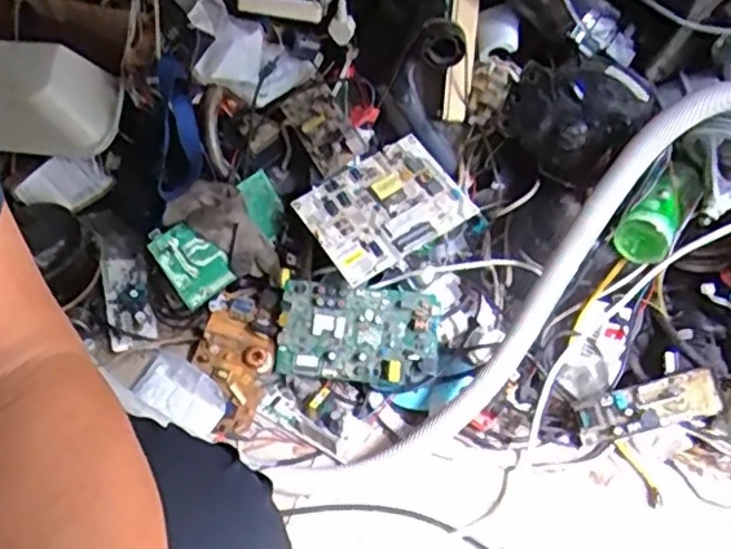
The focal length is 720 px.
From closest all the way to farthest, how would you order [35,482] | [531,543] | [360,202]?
[35,482]
[531,543]
[360,202]

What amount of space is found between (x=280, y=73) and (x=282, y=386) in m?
0.429

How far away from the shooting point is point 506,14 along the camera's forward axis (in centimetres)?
96.9

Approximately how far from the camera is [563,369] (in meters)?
0.997

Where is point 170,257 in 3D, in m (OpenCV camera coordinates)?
(-0.259, -0.023, 0.954)

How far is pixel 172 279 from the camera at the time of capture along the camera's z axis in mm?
965

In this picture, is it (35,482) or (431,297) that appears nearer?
(35,482)

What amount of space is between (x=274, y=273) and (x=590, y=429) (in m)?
0.466

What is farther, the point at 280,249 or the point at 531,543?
the point at 280,249

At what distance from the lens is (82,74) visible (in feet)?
3.094

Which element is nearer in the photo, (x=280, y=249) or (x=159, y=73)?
(x=159, y=73)

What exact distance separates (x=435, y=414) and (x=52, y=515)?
0.744m

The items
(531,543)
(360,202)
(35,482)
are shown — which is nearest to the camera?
(35,482)

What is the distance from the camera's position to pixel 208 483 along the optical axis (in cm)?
33.2

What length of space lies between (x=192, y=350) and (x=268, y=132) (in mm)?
330

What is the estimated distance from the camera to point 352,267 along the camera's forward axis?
921mm

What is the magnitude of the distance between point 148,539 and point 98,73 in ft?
2.694

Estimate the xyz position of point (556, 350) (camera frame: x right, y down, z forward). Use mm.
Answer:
(265, 105, 1006)

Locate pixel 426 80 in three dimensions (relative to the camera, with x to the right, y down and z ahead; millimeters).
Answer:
(84, -267, 1012)

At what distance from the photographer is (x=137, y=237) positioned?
3.445 ft

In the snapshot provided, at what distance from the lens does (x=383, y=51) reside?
3.254 ft

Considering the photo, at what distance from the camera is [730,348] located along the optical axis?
984mm

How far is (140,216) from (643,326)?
72.9cm
